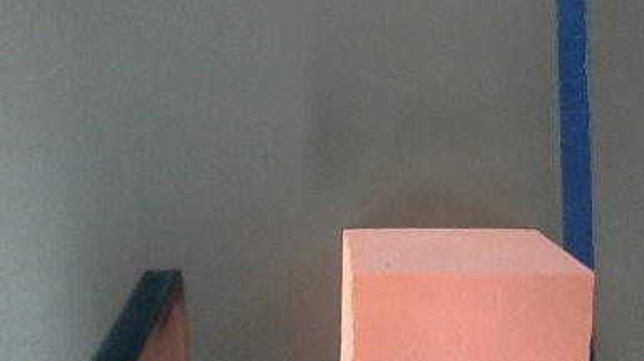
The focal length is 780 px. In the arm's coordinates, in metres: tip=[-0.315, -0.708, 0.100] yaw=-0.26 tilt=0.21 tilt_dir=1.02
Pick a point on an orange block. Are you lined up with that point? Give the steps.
Orange block: at (465, 323)
Going straight down, the gripper lands at: (398, 248)
Error right in the image ≈ 0.016 m
Error up in the image ≈ -0.016 m
Image right, in the arm's axes = (cos(yaw), sin(yaw)) = (cos(-0.26), sin(-0.26)) = (0.966, -0.257)
Image up, in the arm's axes = (-sin(yaw), cos(yaw)) = (0.257, 0.966)
Move = error right × image right + error up × image up = 0.016 × (0.966, -0.257) + (-0.016) × (0.257, 0.966) = (0.011, -0.020) m
New position = tip + move = (-0.315, -0.708) + (0.011, -0.020) = (-0.304, -0.728) m
Distance to move = √(0.011² + (-0.020)²) = 0.023 m
Lined up (within 0.02 m)? 0.023 ≥ 0.02, so no
